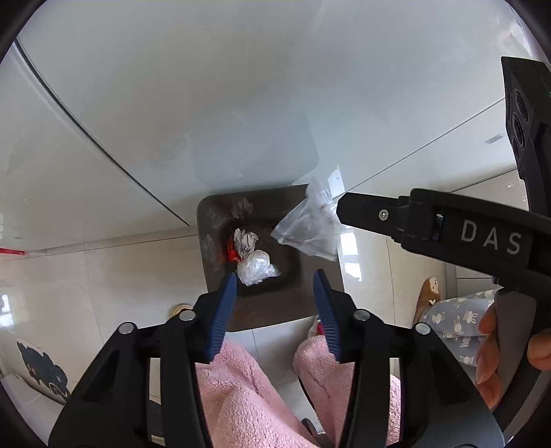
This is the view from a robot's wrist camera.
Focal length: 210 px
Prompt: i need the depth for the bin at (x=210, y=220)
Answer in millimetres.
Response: It's 290 mm away.

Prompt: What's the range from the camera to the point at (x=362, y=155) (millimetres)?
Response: Approximately 251 mm.

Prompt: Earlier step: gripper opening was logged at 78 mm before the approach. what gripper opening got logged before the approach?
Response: 78 mm

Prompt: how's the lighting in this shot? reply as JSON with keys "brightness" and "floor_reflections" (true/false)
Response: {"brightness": "bright", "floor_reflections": true}

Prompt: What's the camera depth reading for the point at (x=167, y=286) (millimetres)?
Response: 567 mm, roughly.

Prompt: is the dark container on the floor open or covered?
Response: It's open, with its inside visible from above.

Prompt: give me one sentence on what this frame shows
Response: A wide-angle view past a black gripper device with pink-sleeved arms below, looking at a dark open container on a pale tiled floor with some crumpled bits of trash in it.

